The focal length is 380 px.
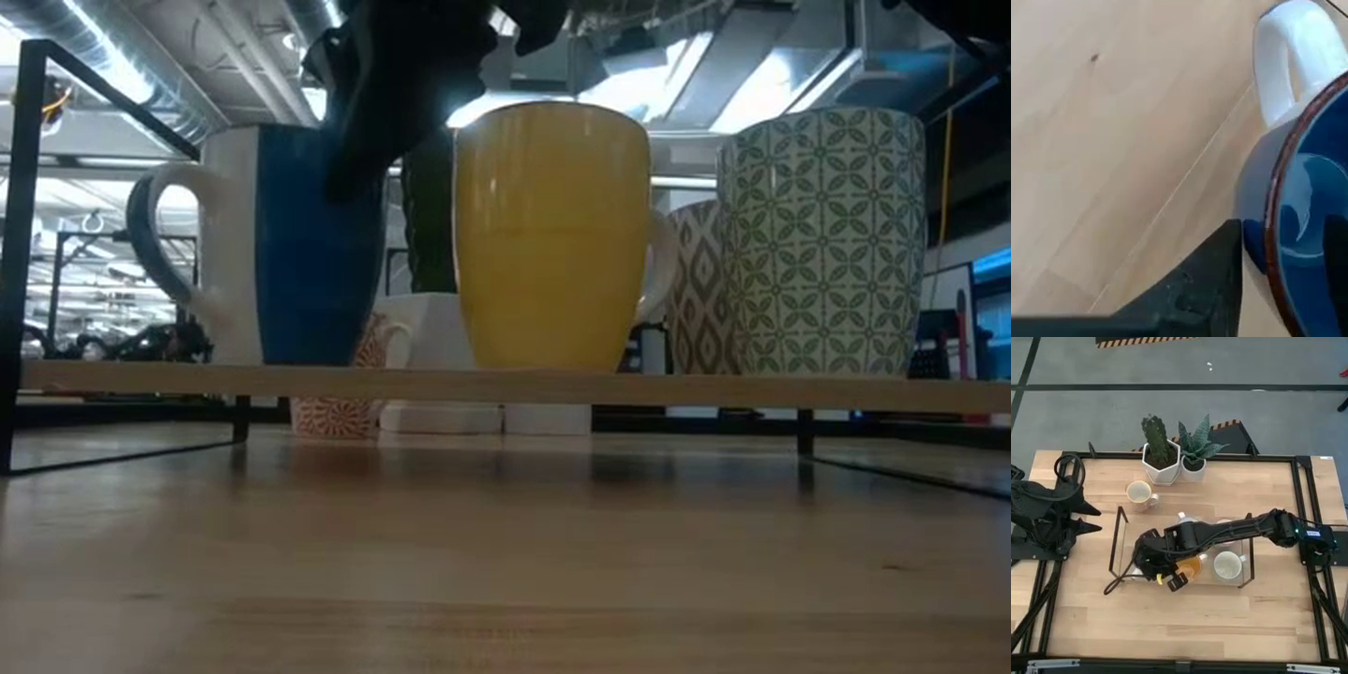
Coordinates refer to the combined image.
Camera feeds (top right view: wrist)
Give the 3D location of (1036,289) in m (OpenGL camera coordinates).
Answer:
(-0.077, -0.067, -0.222)

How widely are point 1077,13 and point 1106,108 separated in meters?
0.057

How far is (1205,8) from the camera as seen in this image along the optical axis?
0.755ft

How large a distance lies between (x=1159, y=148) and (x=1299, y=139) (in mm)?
149

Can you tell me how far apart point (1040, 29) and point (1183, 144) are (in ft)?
0.336

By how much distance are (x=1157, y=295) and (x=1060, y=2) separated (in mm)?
211

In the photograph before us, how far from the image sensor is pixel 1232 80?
8.97 inches

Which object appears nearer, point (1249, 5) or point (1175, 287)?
point (1175, 287)

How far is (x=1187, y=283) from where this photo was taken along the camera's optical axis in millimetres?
68

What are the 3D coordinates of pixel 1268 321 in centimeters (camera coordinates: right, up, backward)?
(4.5, -7.7, -18.5)

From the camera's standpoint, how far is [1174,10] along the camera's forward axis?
0.230 meters

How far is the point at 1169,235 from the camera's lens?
222 mm

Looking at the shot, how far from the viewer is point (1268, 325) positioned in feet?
0.605

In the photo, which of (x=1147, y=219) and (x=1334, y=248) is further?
(x=1147, y=219)

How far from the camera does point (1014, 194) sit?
0.737 ft

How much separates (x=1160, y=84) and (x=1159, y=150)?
39mm

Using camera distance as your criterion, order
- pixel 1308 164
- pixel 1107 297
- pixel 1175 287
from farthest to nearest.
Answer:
pixel 1107 297
pixel 1308 164
pixel 1175 287

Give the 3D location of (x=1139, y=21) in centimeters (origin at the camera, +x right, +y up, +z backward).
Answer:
(-2.2, 8.5, -23.0)

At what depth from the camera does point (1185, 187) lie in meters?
0.224

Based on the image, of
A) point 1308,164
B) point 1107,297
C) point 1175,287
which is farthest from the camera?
point 1107,297

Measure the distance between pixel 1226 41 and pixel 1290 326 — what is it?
0.613 feet

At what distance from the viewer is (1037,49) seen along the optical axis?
22.9cm
